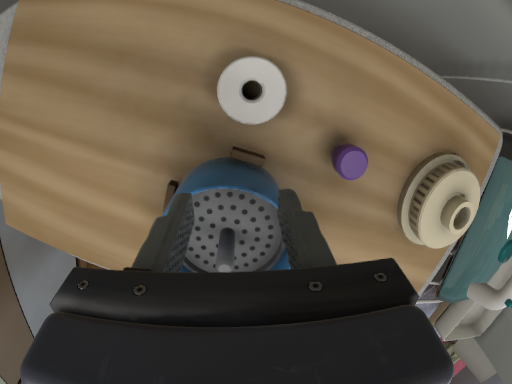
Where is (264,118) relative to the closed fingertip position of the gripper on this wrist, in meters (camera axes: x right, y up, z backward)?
(0.020, 0.068, -0.043)

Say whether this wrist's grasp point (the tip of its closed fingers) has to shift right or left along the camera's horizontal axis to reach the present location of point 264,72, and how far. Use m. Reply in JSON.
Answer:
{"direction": "right", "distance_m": 0.020}

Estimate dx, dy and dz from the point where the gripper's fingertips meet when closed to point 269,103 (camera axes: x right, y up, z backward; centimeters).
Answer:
(2.4, 7.9, -3.8)

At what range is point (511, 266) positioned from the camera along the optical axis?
15.70 inches

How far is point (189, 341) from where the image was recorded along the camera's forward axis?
0.052 metres

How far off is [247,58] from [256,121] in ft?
0.171

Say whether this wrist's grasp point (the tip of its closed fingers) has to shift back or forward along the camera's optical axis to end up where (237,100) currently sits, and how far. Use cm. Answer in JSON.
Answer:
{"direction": "forward", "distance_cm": 3.6}

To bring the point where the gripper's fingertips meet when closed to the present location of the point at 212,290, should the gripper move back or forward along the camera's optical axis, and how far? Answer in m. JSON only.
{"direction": "back", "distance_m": 0.095}

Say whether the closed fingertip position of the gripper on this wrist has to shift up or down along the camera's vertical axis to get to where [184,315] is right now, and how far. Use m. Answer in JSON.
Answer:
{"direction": "down", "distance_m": 0.023}

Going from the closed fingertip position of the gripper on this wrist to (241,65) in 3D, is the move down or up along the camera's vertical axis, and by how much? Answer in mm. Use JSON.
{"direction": "up", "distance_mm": 107}

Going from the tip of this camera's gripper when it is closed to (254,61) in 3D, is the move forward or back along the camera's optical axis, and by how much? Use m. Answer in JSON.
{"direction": "forward", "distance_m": 0.025}

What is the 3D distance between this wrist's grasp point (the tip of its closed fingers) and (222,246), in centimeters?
5.5

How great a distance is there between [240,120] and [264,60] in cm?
5.3

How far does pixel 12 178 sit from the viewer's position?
0.242 metres

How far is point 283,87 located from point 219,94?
51 millimetres

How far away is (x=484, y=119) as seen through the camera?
25.0 centimetres

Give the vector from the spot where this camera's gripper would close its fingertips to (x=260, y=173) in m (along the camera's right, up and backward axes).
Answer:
(0.017, 0.024, -0.067)

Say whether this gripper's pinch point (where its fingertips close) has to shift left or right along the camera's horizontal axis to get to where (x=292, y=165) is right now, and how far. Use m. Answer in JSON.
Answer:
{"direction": "right", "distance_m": 0.049}

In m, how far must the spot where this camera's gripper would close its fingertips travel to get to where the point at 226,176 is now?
0.040

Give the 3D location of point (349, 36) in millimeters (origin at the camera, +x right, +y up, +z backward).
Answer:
(90, 149, -209)
